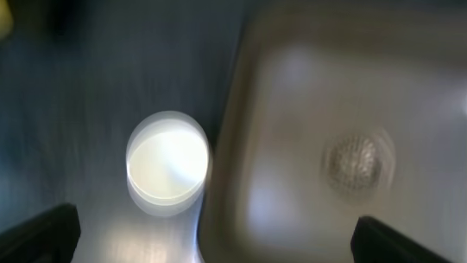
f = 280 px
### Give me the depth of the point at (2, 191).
The point at (2, 191) sits about 344 millimeters away.

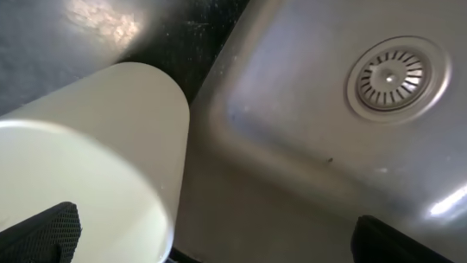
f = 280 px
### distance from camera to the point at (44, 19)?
That's 141 millimeters.

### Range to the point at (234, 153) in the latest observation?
Approximately 186 millimeters.

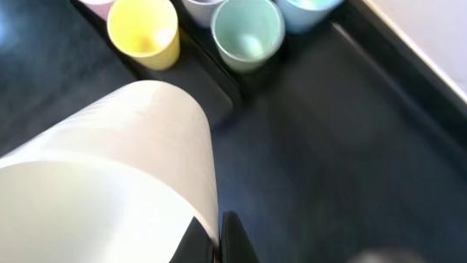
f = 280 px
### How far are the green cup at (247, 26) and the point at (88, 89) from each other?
Somewhere around 223 millimeters.

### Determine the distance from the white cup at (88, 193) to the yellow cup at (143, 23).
About 257 millimeters apart.

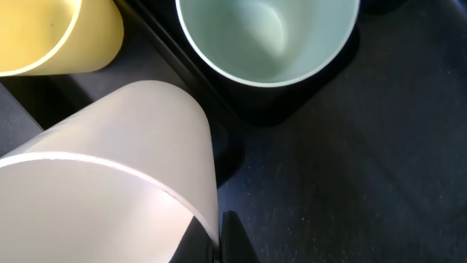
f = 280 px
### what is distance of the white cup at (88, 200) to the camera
Depth: 111 millimeters.

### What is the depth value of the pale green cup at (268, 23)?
Estimated at 186 millimeters.

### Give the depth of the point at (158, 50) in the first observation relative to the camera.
That's 360 millimeters.

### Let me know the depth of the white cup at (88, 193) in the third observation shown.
Somewhere near 106 millimeters.

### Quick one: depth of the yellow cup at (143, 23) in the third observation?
Looks like 313 millimeters.

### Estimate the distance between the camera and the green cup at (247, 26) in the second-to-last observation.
Roughly 328 millimeters.

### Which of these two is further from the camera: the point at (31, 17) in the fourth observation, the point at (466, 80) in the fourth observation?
The point at (466, 80) in the fourth observation, it's more distant.

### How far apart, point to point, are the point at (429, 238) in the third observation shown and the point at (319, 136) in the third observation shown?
Straight line: 176 millimeters.

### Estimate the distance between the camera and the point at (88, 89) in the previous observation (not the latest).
About 365 millimeters from the camera.

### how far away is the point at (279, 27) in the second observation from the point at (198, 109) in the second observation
About 65 millimeters.

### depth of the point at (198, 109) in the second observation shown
Estimated at 169 millimeters.

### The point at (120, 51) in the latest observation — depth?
Its depth is about 187 millimeters.

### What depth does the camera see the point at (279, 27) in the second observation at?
Its depth is about 147 millimeters.

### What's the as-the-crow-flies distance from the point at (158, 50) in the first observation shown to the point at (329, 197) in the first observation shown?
Around 273 millimeters, point to point.

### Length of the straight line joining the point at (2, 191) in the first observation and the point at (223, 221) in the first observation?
I get 287 millimeters.

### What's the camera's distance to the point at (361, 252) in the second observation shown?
About 97 millimeters.

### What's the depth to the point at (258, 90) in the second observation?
It's about 165 millimeters away.

